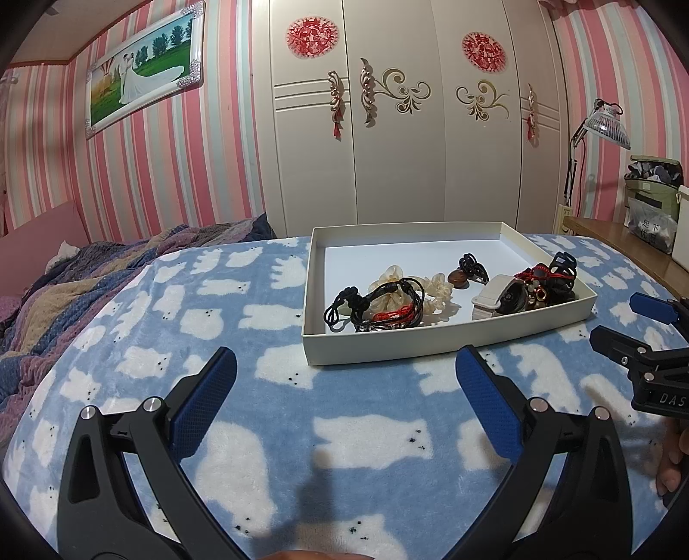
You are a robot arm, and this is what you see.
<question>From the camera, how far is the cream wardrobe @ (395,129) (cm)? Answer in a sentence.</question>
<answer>The cream wardrobe @ (395,129) sits about 95.8 cm away.</answer>
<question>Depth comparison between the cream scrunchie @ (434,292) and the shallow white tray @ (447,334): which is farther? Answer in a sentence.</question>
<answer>The cream scrunchie is the more distant one.</answer>
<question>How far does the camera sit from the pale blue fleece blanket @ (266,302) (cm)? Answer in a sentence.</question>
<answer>The depth is 29.0 cm.</answer>
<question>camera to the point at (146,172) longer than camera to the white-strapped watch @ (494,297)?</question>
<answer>yep</answer>
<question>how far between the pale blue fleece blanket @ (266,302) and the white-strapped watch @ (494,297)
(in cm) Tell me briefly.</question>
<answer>Just about 23.4 cm.</answer>
